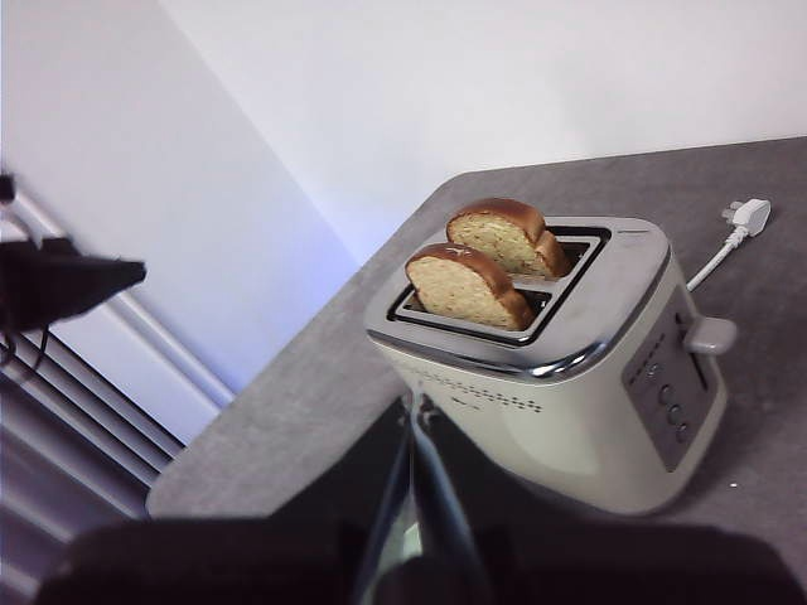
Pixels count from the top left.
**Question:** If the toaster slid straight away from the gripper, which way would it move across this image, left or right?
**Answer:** Right

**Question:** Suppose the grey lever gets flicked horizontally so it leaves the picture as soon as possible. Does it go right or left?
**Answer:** Right

